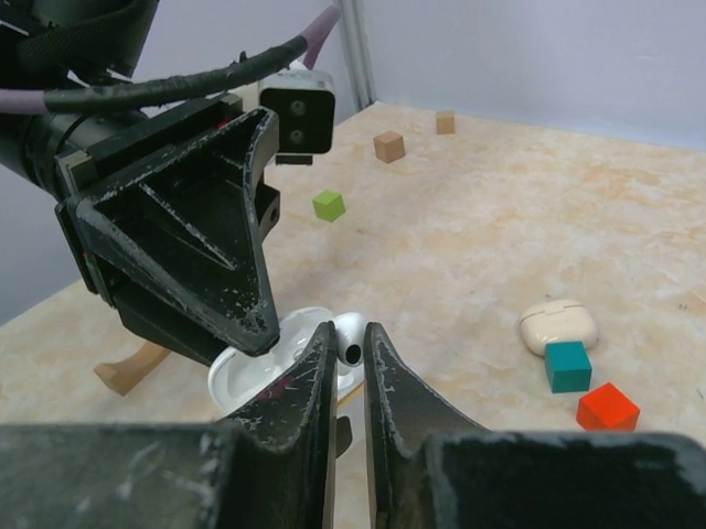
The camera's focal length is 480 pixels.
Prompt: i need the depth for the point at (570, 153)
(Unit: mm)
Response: 581mm.

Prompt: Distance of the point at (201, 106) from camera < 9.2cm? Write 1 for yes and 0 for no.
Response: 0

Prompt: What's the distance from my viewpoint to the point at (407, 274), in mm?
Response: 460mm.

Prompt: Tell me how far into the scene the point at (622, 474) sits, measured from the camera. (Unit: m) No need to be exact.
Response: 0.03m.

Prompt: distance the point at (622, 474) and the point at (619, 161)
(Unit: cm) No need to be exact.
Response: 61cm.

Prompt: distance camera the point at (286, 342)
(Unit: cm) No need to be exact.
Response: 17cm.

